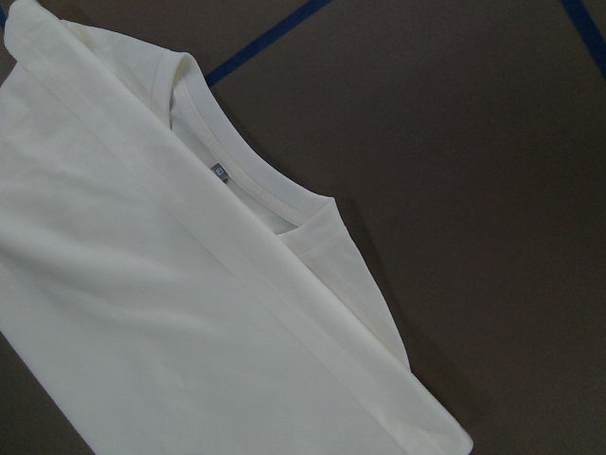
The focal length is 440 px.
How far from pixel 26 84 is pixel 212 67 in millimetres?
183

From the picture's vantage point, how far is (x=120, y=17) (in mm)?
366

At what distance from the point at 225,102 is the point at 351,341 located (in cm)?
20.4

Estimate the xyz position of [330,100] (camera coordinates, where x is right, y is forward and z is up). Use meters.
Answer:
(0.019, 0.316, 0.091)

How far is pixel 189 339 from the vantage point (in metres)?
0.35

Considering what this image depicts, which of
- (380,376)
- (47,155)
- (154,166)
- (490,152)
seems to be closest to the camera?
(490,152)

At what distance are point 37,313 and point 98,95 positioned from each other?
0.20m

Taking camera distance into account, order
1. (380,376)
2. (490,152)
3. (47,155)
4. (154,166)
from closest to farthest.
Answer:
1. (490,152)
2. (380,376)
3. (154,166)
4. (47,155)

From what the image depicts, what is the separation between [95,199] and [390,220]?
9.66 inches

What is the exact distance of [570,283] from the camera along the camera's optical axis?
27.5cm

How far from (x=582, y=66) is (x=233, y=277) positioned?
0.896ft

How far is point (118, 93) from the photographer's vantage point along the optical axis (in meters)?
0.35

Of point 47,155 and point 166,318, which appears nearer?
point 166,318

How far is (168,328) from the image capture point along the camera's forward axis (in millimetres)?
352

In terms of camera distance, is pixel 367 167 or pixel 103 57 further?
pixel 103 57

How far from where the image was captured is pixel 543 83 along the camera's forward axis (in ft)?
0.90

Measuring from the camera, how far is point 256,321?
1.098 ft

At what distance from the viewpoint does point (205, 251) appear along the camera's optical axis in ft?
1.13

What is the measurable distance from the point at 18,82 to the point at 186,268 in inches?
9.29

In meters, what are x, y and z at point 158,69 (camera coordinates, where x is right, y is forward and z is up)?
(-0.115, 0.345, 0.123)

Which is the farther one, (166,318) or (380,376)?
(166,318)

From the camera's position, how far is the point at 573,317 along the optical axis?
0.28m

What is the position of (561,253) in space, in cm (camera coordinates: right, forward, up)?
(16.2, 27.6, -1.7)
